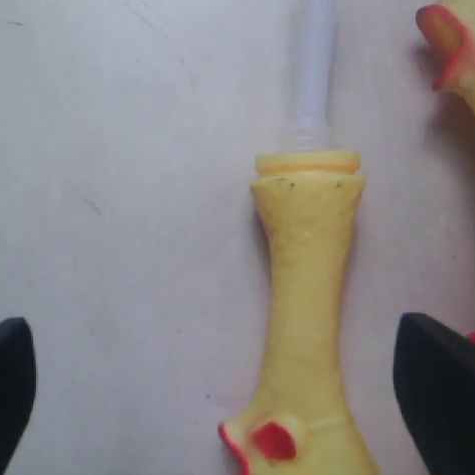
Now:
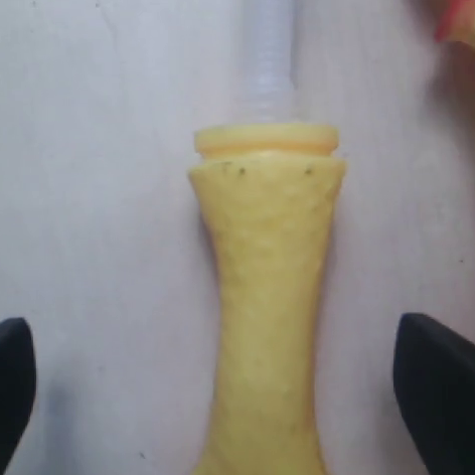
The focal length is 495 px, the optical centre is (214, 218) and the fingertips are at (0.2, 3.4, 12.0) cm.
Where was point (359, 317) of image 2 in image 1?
[374, 295]
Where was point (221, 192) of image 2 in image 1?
[276, 200]
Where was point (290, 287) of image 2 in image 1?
[323, 267]
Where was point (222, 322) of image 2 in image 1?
[273, 293]
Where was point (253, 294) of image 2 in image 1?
[297, 272]
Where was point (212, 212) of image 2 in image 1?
[268, 214]
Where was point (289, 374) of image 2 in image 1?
[322, 329]
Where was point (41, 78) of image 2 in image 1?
[141, 116]
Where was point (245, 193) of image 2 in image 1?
[293, 200]
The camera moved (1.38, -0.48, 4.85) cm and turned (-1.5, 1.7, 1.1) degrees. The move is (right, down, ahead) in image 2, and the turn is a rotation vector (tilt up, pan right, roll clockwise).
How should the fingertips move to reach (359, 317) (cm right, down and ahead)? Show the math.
Match in image 1: (374, 295)
Lens distortion: small
Corrected for the turn = (374, 295) rotated by (1.5, -1.7, -1.1) degrees = (359, 278)
Disparity in y = 278 − 317 = -39 px
Pixels from centre = 278 − 218 = 60 px
Depth = (focal length × move down − pixels from centre × move ahead) / disparity = (495 × (-0.48) − 60 × 4.85) / (-39) = (-237.6 − 291) / (-39) = -528.6 / (-39) = 13.6 cm
Right of the camera = (x − centre x) × depth / focal length = (359 − 214) × 13.6 / 495 = 4.0 cm
Down from the camera = (y − centre y) × depth / focal length = (317 − 218) × 13.6 / 495 = 2.7 cm
From the fingertips = (right, down, depth) − fingertips = (4.0, 2.7, 13.6) − (0.2, 3.4, 12.0) = (3.8, -0.7, 1.6) cm
Would the fingertips close on that exact spot? no
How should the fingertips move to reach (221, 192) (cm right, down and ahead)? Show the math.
Match in image 1: (276, 200)
Lens distortion: small
Corrected for the turn = (276, 200) rotated by (1.5, -1.7, -1.1) degrees = (261, 186)
Disparity in x = 261 − 221 = 40 px
Pixels from centre = 261 − 214 = 47 px
Depth = (focal length × move right − pixels from centre × move ahead) / disparity = (495 × 1.38 − 47 × 4.85) / 40 = (683.1 − 227.95) / 40 = 455.15 / 40 = 11.4 cm
Right of the camera = (x − centre x) × depth / focal length = (221 − 214) × 11.4 / 495 = 0.2 cm
Down from the camera = (y − centre y) × depth / focal length = (192 − 218) × 11.4 / 495 = -0.6 cm
From the fingertips = (right, down, depth) − fingertips = (0.2, -0.6, 11.4) − (0.2, 3.4, 12.0) = (0.0, -4.0, -0.6) cm
Would the fingertips close on that exact spot? no
